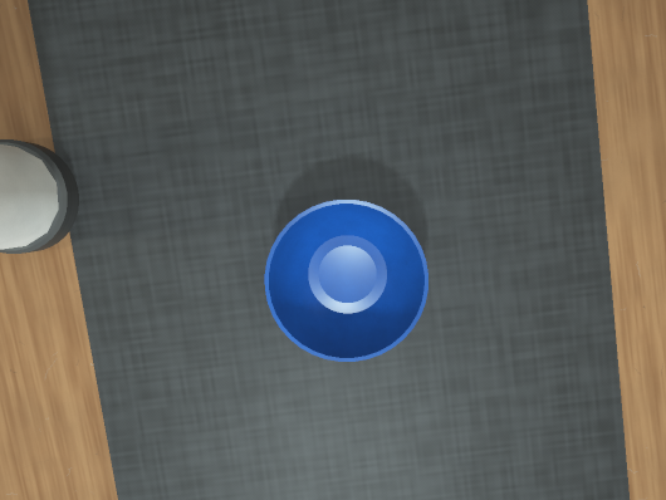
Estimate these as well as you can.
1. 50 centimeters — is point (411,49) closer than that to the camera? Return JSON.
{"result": true}
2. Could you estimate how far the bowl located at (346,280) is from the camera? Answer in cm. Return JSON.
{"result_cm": 41.9}
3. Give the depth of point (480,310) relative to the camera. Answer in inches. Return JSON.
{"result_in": 16.5}
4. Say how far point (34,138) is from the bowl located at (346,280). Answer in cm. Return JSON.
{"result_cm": 27.9}
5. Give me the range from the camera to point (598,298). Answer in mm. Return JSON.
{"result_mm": 414}
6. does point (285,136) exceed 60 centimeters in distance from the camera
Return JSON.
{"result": false}
